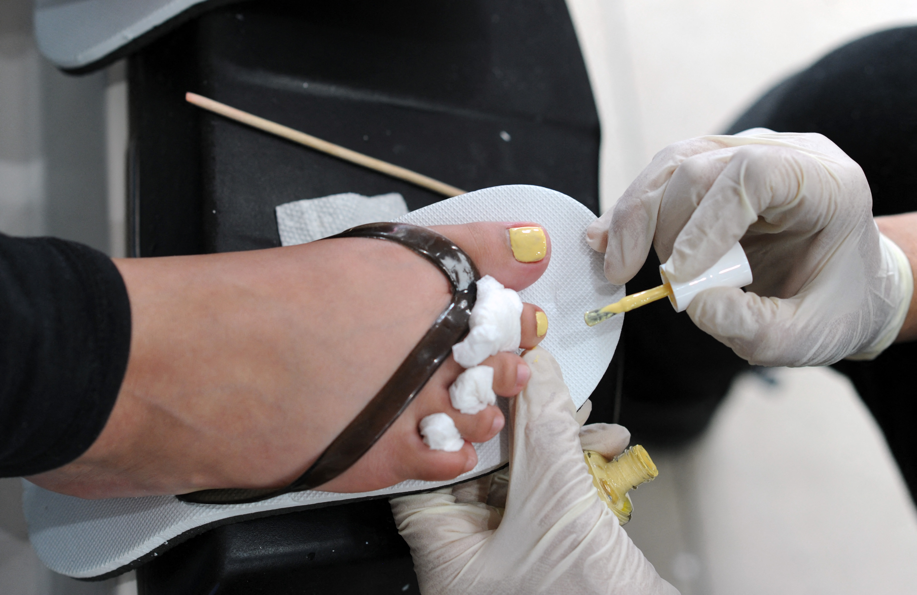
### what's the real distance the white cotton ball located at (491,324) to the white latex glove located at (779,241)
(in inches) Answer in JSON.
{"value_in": 5.1}

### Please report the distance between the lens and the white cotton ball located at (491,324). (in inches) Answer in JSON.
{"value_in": 9.1}

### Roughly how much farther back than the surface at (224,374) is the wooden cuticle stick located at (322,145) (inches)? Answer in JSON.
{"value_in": 3.3}

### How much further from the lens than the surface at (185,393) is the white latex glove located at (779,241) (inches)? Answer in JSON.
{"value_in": 1.9}

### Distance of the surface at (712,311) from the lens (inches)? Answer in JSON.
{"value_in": 9.3}

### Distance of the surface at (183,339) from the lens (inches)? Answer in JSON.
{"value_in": 8.4}

